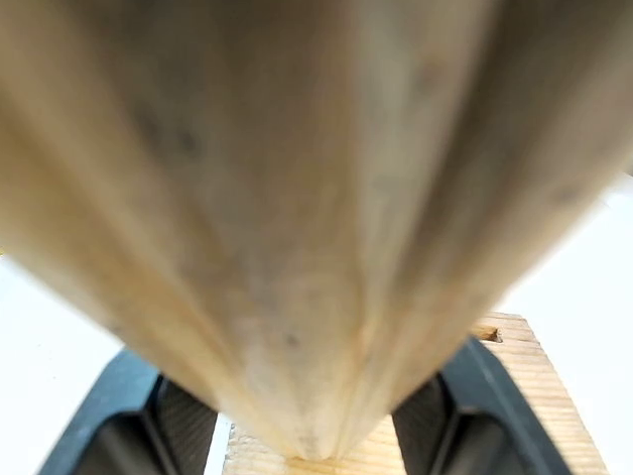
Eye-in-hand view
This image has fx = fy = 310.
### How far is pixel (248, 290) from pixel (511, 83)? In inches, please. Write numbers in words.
Two inches

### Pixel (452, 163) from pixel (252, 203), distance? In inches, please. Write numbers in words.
One inch

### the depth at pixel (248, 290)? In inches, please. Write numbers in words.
Two inches

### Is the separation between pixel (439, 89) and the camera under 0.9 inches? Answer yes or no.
No

